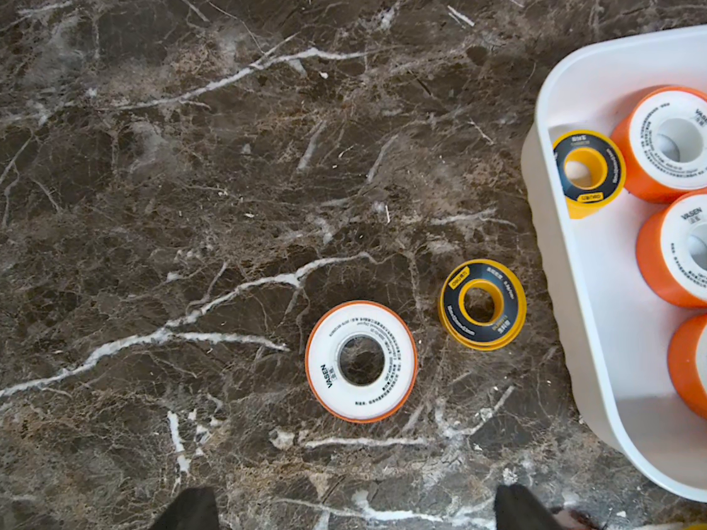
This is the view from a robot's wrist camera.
Which direction, left or right, would a camera pan that heads toward the yellow dark-faced spool near (481,305)?
right

With pixel x growing to the right, is the gripper's x-coordinate smaller or larger than the yellow dark-faced spool near (481,305)'s in the camera image?
smaller

